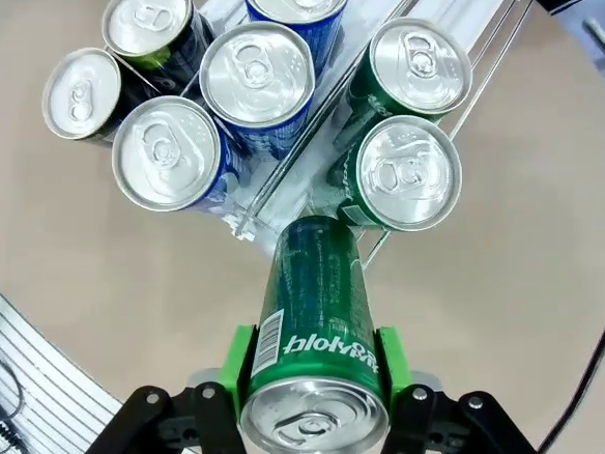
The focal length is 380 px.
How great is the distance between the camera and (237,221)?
298 mm

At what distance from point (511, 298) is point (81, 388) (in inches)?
22.33

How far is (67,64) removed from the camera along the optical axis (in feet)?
0.543

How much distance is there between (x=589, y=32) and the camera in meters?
1.205

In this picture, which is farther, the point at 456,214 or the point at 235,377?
the point at 456,214

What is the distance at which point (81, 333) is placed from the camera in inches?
11.90

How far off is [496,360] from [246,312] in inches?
9.84

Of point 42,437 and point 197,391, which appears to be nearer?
point 197,391

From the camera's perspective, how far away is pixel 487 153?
30.4 cm

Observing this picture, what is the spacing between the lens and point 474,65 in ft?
0.973

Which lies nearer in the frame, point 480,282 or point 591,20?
point 480,282

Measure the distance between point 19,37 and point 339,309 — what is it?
41.9 cm

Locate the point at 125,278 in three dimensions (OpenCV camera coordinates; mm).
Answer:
(-155, 44, 301)

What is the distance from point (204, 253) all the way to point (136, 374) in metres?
0.139

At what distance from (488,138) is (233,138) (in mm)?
235

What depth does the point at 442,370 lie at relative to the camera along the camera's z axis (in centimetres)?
31.9

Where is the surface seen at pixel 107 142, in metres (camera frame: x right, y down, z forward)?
(-0.121, -0.053, 0.206)

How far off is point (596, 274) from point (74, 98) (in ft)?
1.603

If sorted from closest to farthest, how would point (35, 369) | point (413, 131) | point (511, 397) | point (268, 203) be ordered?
point (413, 131) → point (268, 203) → point (511, 397) → point (35, 369)

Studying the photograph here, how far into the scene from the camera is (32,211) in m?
0.292

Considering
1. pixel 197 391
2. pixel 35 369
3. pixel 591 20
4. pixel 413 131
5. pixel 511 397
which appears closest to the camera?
pixel 197 391

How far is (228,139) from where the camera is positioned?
17.7 cm

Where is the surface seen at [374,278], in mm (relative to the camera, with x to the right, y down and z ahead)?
(61, 43, 309)
